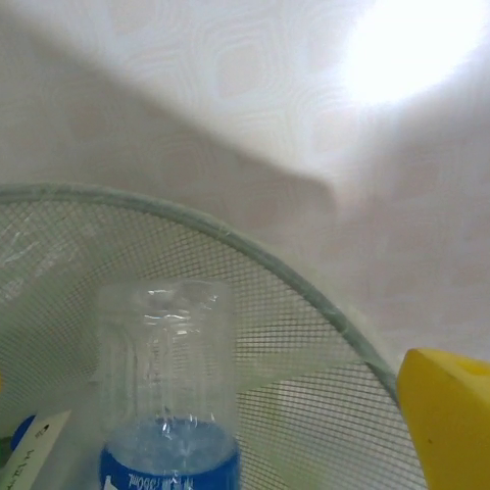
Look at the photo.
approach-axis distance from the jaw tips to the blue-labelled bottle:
8.0 cm.
